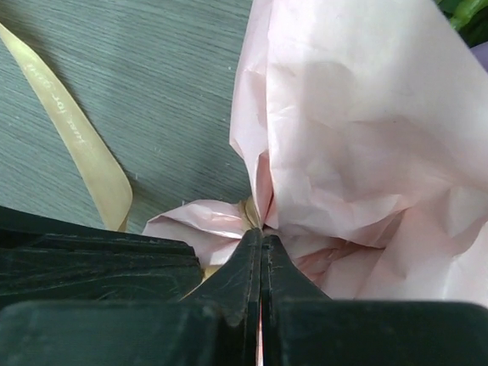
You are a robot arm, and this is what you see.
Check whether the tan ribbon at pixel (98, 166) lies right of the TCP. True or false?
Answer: false
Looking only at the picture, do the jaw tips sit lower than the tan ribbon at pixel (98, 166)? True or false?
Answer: true
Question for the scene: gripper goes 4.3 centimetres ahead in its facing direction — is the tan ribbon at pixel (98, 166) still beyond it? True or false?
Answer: true
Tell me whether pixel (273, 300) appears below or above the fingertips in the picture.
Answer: below
